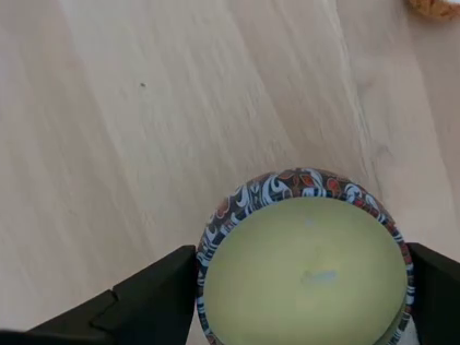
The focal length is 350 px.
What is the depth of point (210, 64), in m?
0.119
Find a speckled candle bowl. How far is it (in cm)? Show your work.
Pixel: (306, 299)
Edges: (198, 278), (412, 278)
Size in the image = 412 − 198 = 214 px
Actual size ≈ 5.5 cm
Distance = focal length × actual size ÷ size in the image = 350 × 5.5 ÷ 214 = 9.0 cm
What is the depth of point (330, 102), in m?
0.119
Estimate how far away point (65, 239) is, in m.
0.134
